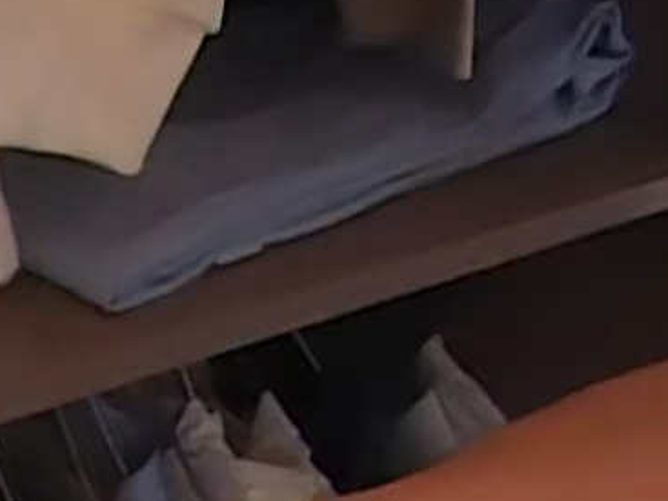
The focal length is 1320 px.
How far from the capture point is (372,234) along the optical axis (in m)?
0.55

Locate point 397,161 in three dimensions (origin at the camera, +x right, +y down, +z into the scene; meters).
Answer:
(0.027, -0.038, 0.577)

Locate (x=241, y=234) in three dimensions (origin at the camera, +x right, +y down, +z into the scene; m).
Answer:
(-0.037, -0.007, 0.524)

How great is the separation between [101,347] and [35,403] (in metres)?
0.03

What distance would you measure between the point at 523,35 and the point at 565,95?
0.112ft

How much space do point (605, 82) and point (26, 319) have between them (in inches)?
12.52

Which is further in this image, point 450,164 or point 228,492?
point 228,492

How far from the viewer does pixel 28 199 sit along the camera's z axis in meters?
0.49

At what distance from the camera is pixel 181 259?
0.51 m

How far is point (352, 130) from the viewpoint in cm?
60.6

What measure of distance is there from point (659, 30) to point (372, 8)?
0.14 meters

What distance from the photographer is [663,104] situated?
659 mm

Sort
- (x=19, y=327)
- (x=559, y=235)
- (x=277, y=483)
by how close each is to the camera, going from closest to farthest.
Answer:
(x=19, y=327)
(x=559, y=235)
(x=277, y=483)

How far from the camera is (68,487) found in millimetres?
734

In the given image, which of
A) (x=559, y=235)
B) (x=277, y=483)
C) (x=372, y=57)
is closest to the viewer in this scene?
(x=559, y=235)

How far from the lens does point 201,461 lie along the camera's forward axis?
75.4 centimetres

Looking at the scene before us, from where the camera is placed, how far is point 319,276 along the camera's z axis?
52.7cm

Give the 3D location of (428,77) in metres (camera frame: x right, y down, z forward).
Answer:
(0.045, -0.084, 0.657)

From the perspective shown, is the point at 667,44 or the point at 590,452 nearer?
the point at 590,452

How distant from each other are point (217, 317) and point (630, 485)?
0.24m

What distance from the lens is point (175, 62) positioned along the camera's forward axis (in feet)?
1.42

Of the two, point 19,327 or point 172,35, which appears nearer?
point 172,35

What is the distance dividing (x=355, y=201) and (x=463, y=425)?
0.31 meters
